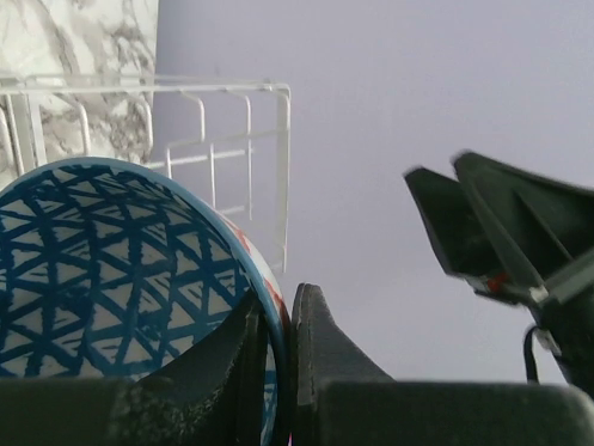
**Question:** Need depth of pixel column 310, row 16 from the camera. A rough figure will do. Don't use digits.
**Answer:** Sixty-six centimetres.

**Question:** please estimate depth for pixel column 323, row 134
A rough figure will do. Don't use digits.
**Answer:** Sixty-six centimetres.

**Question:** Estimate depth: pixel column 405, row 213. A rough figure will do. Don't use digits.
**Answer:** Sixty-five centimetres.

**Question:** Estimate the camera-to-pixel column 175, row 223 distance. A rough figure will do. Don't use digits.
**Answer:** Sixteen centimetres.

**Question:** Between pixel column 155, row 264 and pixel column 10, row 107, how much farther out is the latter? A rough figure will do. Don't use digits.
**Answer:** Nineteen centimetres.

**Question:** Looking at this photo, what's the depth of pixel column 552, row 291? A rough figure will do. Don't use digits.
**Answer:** Twenty-four centimetres.

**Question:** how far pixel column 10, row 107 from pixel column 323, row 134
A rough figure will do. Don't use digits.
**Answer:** Forty centimetres.

